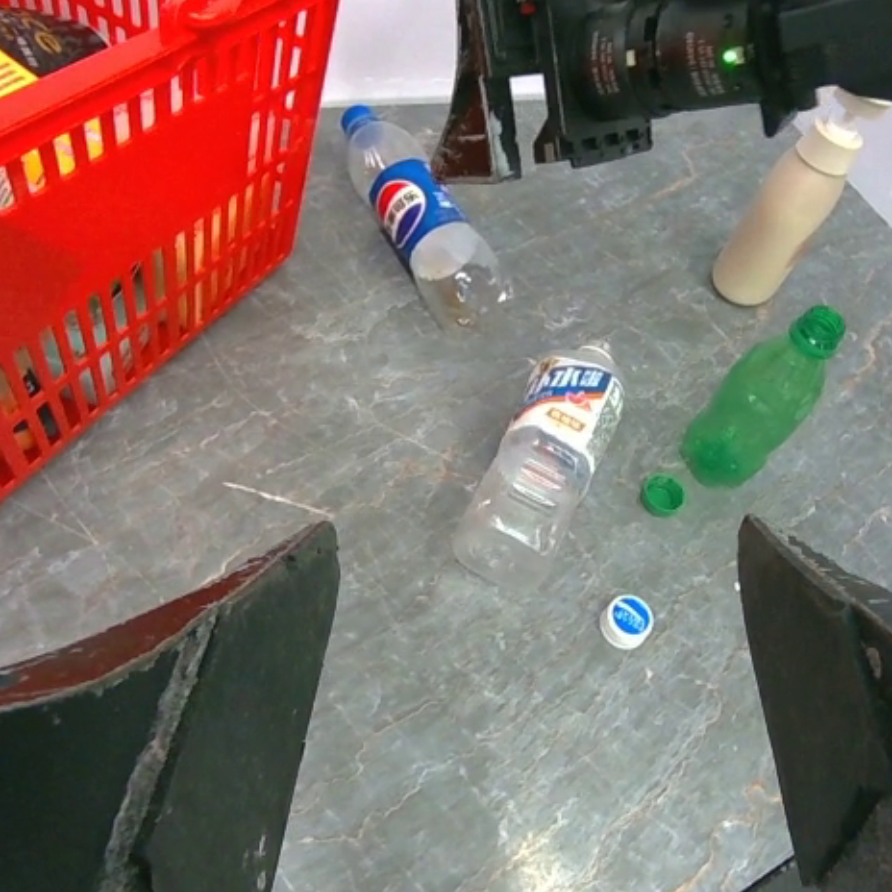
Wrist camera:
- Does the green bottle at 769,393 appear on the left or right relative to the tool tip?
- Right!
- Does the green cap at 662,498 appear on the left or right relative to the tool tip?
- Right!
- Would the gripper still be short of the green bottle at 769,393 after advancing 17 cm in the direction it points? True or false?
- true
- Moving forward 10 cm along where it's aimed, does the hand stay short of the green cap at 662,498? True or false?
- true
